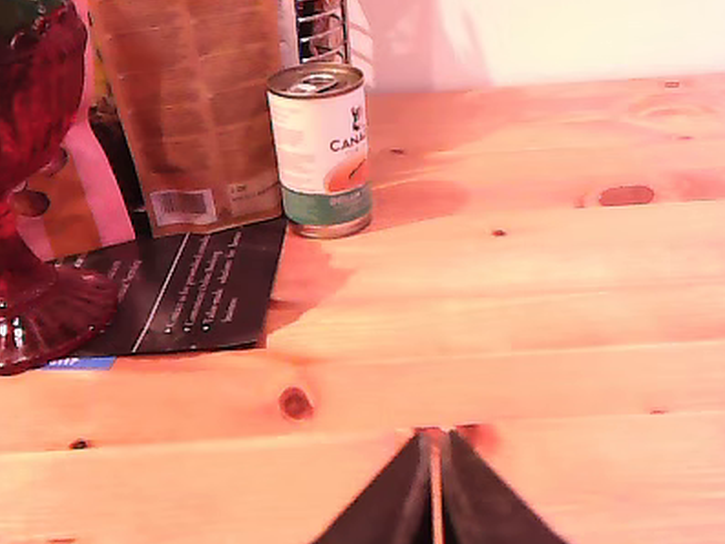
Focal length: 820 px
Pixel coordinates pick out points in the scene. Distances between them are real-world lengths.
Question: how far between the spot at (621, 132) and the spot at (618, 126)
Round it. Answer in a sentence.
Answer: The distance separating the spot at (621, 132) and the spot at (618, 126) is roughly 1 cm.

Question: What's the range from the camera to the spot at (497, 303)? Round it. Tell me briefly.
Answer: The spot at (497, 303) is at a depth of 42 cm.

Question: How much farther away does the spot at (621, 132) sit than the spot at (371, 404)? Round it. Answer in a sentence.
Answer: The depth of the spot at (621, 132) exceeds that of the spot at (371, 404) by 25 cm.

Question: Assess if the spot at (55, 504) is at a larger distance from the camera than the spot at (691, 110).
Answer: no

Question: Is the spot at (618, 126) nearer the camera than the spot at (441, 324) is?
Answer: no

